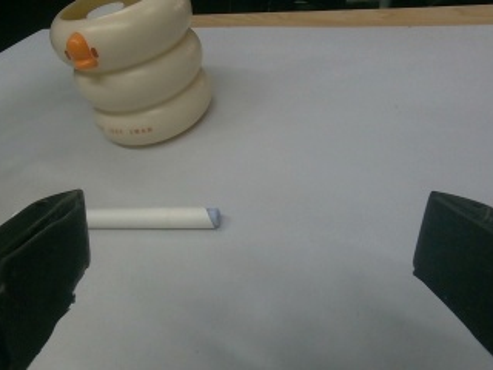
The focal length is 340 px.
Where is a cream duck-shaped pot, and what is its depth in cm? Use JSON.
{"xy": [130, 50], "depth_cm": 21.1}
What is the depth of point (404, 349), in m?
0.133
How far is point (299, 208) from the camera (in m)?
0.194
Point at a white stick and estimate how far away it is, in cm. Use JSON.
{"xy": [197, 218], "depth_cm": 19.3}
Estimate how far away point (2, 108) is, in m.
0.394
